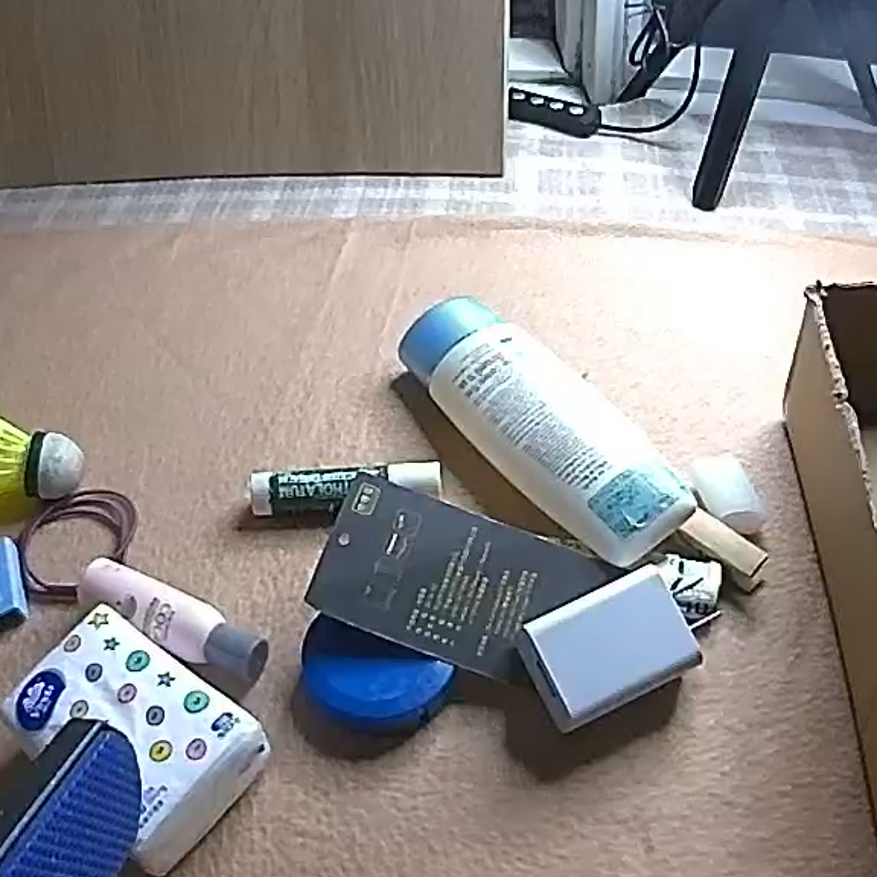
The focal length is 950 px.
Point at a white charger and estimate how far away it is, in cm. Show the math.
Location: (611, 644)
Endpoints: (535, 685), (682, 611)
Span in pixels = sqrt((682 - 535)^2 + (685 - 611)^2) = 165 px
Physical span ≈ 4.9 cm
Depth = focal length * physical span / span in pixels = 950 * 4.9 / 165 = 28.2 cm
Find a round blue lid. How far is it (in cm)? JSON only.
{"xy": [375, 698], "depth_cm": 26.9}
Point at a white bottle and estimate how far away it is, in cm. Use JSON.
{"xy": [550, 431], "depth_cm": 32.6}
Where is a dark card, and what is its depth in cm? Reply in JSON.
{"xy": [451, 583], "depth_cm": 28.9}
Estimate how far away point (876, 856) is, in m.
0.246
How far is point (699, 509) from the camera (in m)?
0.328
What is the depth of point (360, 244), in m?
0.452
